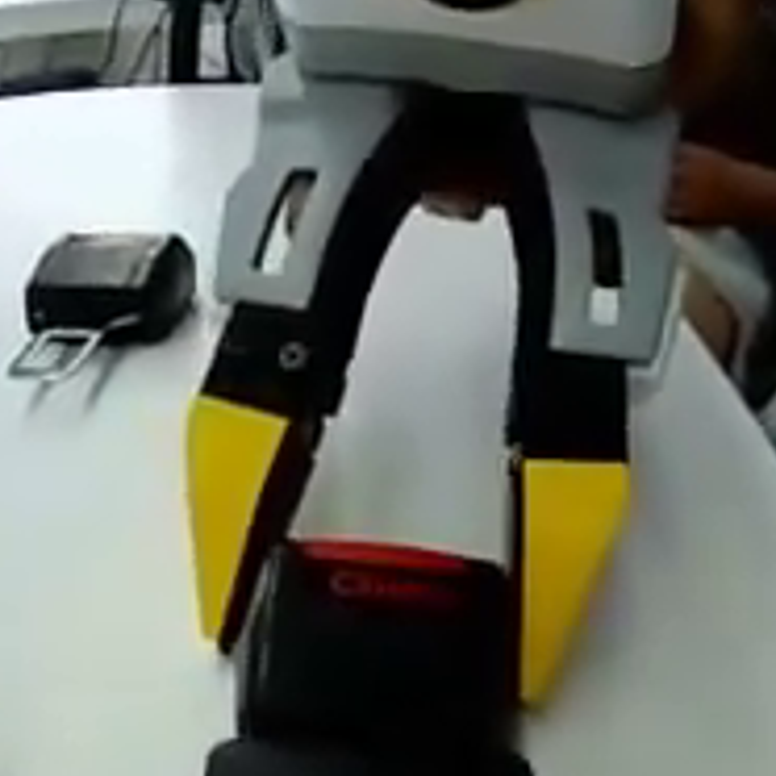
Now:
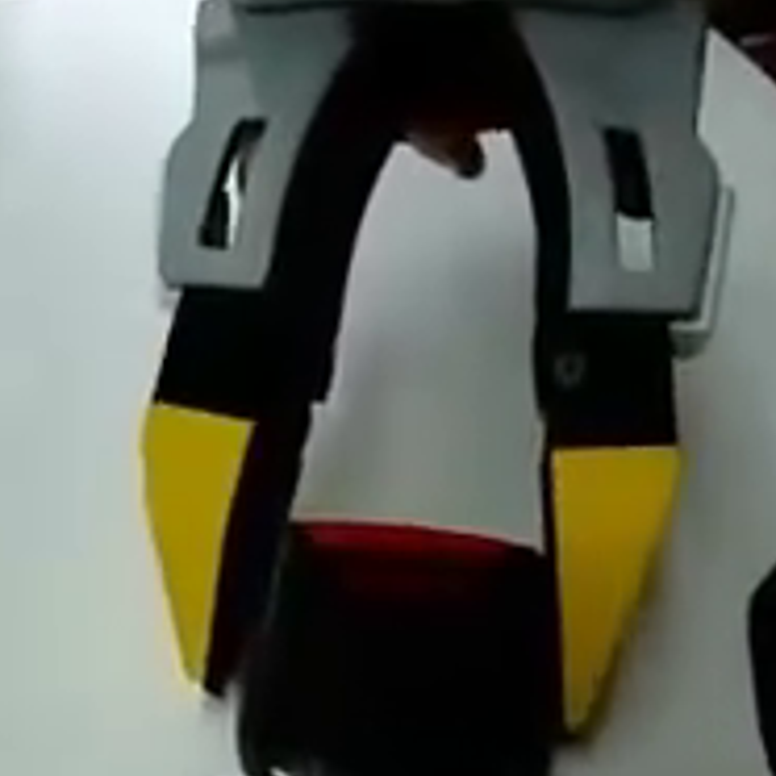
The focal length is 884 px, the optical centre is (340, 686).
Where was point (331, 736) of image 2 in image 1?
moved
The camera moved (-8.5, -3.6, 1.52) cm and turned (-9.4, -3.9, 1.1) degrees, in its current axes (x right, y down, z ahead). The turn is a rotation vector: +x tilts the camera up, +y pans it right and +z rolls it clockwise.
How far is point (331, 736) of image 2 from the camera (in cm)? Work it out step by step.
Match in image 1: it moved, so can't triangulate
Depth ≈ 13.3 cm
